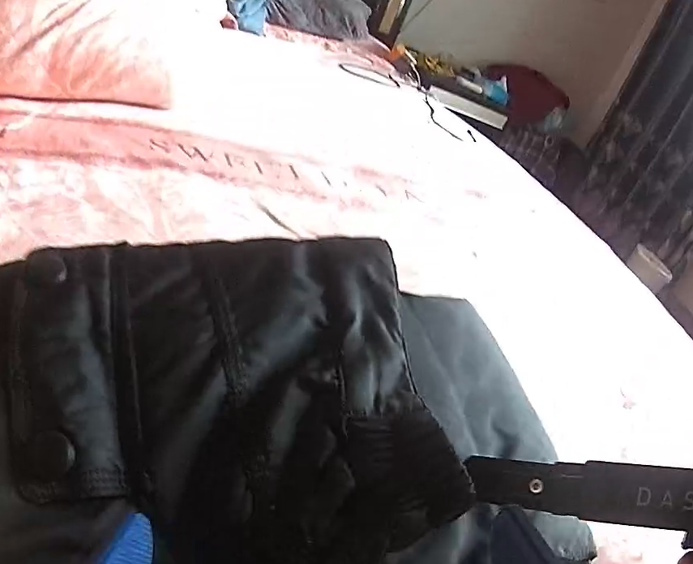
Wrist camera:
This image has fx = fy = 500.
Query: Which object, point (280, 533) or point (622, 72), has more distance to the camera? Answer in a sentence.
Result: Between point (280, 533) and point (622, 72), the more distant from the lens is point (622, 72).
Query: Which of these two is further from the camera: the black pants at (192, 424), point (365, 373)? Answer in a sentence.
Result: In terms of distance to the camera, between the black pants at (192, 424) and point (365, 373) the larger belongs to point (365, 373).
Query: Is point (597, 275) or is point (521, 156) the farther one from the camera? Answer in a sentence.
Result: When point (597, 275) and point (521, 156) are compared by camera distance, the farther is point (521, 156).
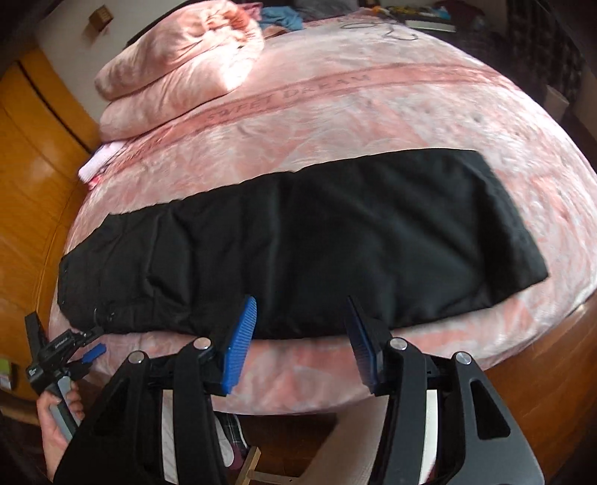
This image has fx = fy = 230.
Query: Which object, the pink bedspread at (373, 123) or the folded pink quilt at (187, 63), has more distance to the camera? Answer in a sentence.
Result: Between the pink bedspread at (373, 123) and the folded pink quilt at (187, 63), the more distant from the lens is the folded pink quilt.
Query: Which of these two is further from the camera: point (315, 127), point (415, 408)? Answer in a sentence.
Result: In terms of distance to the camera, between point (315, 127) and point (415, 408) the larger belongs to point (315, 127).
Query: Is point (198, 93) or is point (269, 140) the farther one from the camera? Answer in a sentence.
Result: When point (198, 93) and point (269, 140) are compared by camera distance, the farther is point (198, 93).
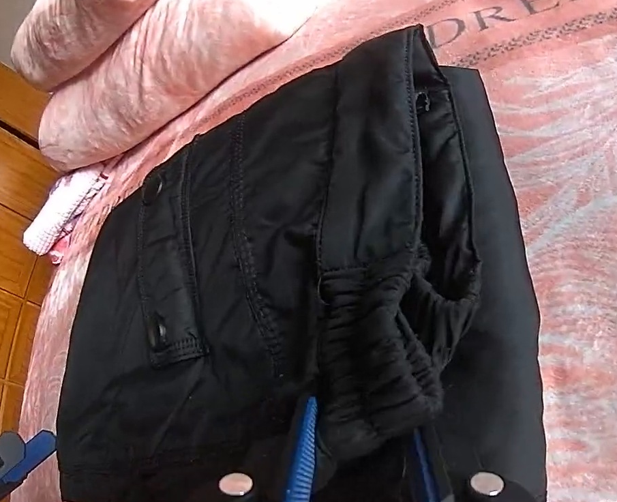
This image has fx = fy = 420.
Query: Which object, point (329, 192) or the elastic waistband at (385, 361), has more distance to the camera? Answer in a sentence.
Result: Between point (329, 192) and the elastic waistband at (385, 361), the more distant from the lens is point (329, 192).
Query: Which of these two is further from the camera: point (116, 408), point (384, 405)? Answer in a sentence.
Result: In terms of distance to the camera, between point (116, 408) and point (384, 405) the larger belongs to point (116, 408).
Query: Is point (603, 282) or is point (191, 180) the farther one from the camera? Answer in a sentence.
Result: When point (603, 282) and point (191, 180) are compared by camera distance, the farther is point (191, 180).
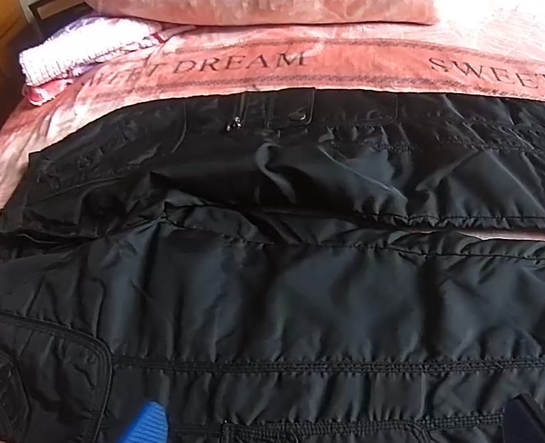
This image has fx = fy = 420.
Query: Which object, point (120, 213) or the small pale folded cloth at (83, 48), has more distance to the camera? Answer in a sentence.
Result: Between point (120, 213) and the small pale folded cloth at (83, 48), the more distant from the lens is the small pale folded cloth at (83, 48).
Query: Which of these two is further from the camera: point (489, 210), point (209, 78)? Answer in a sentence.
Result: In terms of distance to the camera, between point (489, 210) and point (209, 78) the larger belongs to point (209, 78).
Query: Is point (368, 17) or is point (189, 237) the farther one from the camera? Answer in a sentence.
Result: When point (368, 17) and point (189, 237) are compared by camera distance, the farther is point (368, 17).
